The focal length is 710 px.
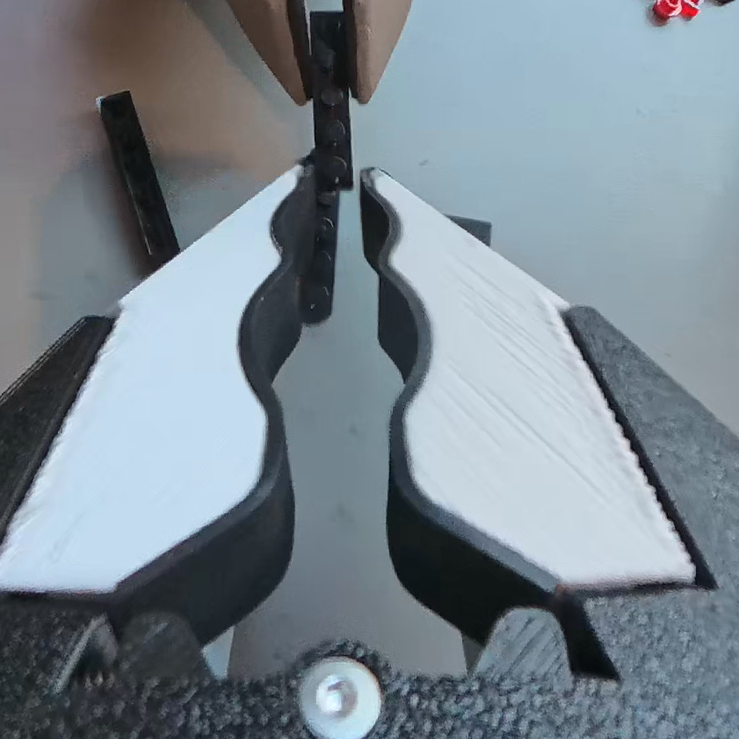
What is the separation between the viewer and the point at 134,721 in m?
0.055

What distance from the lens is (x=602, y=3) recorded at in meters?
0.192

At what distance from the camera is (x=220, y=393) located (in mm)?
84

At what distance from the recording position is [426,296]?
0.099 m

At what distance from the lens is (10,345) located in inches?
5.74

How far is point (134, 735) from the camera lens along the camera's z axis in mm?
54

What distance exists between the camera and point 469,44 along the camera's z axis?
180 mm
